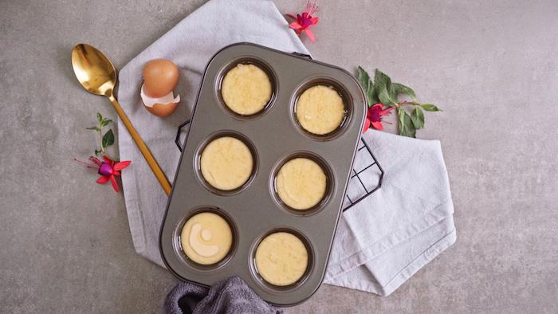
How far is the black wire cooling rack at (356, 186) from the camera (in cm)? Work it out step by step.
Opposite edges: (179, 151), (383, 170)
Real size: about 25.4 cm
Size in the image = sqrt((383 - 179)^2 + (170 - 151)^2) = 205 px
Focal length: about 690 px
Depth = focal length * real size / size in the image = 690 * 25.4 / 205 = 85.5 cm
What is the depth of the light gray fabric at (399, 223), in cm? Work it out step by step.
Opposite edges: (422, 139), (383, 296)
Real size: about 20.1 cm
Size in the image = sqrt((422 - 383)^2 + (296 - 139)^2) = 162 px
Depth = focal length * real size / size in the image = 690 * 20.1 / 162 = 85.6 cm
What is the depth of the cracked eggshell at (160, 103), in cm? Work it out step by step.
Opposite edges: (140, 93), (179, 102)
Real size: about 4.9 cm
Size in the image = sqrt((179 - 140)^2 + (102 - 93)^2) = 40 px
Depth = focal length * real size / size in the image = 690 * 4.9 / 40 = 84.5 cm
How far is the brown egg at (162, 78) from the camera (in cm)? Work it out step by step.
Opposite edges: (160, 58), (160, 97)
Real size: about 4.7 cm
Size in the image = 97 - 58 = 39 px
Depth = focal length * real size / size in the image = 690 * 4.7 / 39 = 83.2 cm
